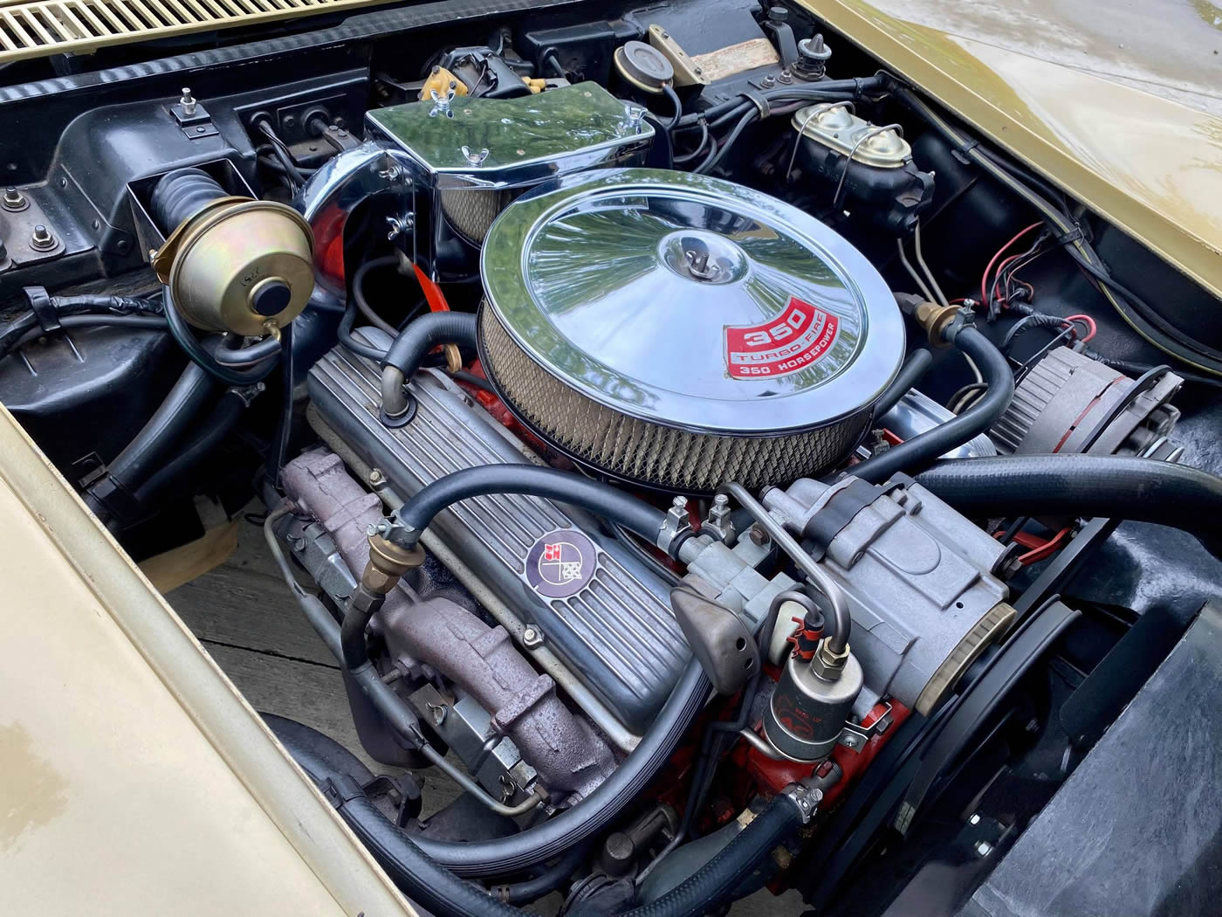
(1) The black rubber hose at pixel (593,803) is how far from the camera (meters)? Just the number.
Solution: 1.003
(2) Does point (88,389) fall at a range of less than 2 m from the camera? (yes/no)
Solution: Yes
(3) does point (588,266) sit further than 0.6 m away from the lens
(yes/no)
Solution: Yes
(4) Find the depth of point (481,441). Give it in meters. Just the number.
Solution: 1.178
